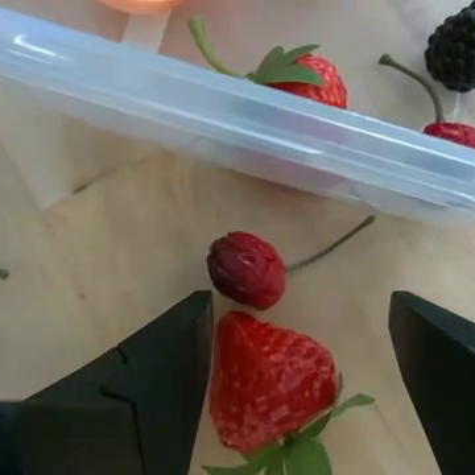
In a copy of this image mirrored top-to-bottom, is the stem at pixel (330, 248) to the right or left of the blackberry at pixel (471, 44)? Format: JSON -> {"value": "left"}
So that the arms' paths don't cross, which object should the left-hand arm in the image handle, the blackberry at pixel (471, 44) or the red plastic strawberry at pixel (268, 380)? Format: JSON -> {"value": "the red plastic strawberry"}
If y grows downward from the top of the photo, does the blackberry at pixel (471, 44) have a smaller y than the red plastic strawberry at pixel (268, 380)? Format: JSON -> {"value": "yes"}
